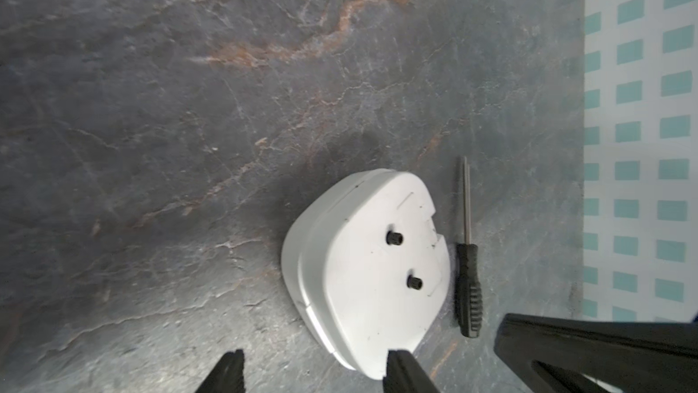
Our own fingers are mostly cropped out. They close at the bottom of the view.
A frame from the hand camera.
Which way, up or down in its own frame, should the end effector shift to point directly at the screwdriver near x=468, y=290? Down.
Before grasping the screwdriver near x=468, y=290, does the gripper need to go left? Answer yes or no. No.
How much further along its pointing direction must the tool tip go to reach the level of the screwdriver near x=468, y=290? 13.1 centimetres.
